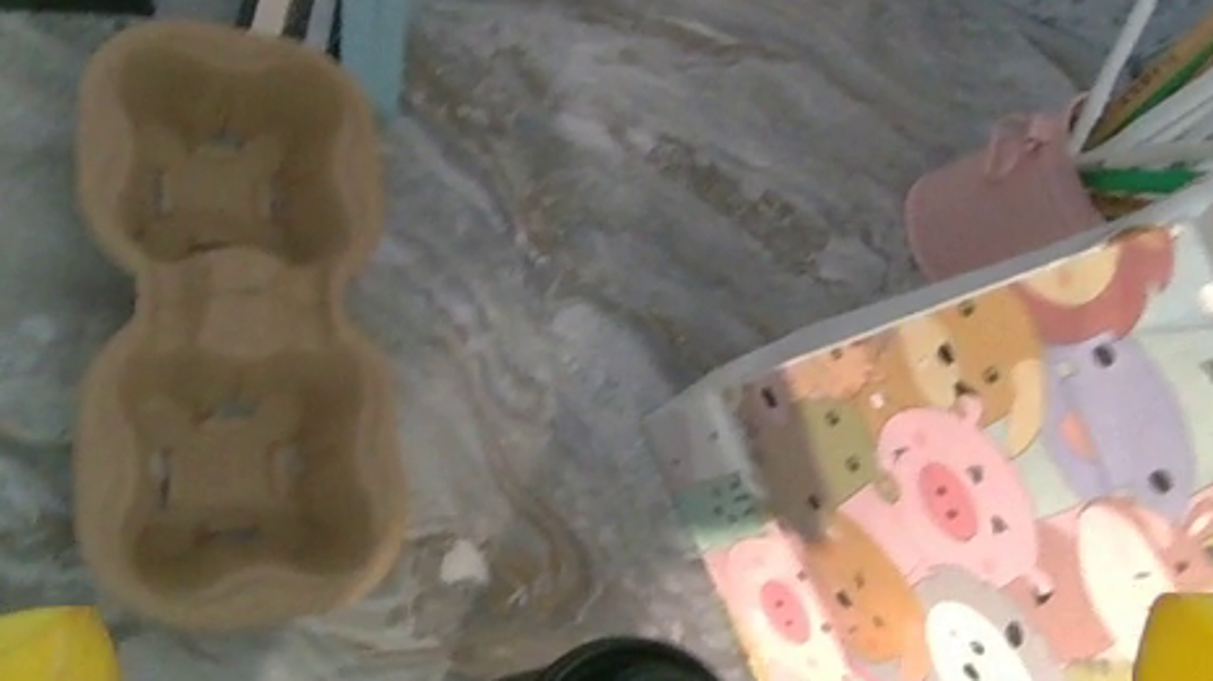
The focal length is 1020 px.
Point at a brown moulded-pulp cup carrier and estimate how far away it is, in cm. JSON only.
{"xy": [237, 453], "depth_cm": 37.2}
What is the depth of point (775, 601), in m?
0.433
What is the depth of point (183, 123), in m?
0.394
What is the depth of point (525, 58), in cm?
50.8
